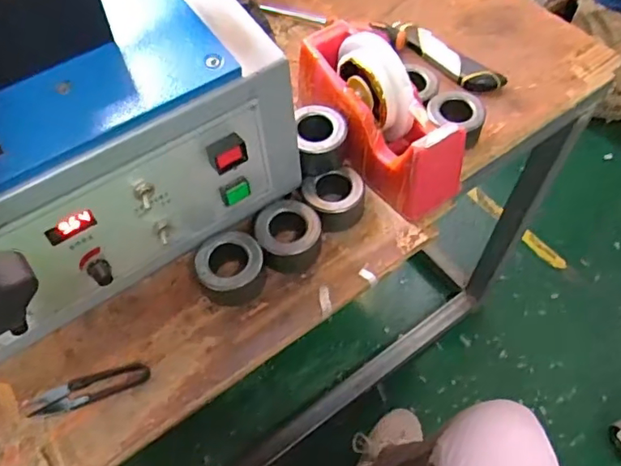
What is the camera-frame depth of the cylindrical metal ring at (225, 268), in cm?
50.2
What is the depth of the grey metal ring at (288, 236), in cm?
51.6
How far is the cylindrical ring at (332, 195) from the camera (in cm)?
54.1
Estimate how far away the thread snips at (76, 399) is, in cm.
46.2
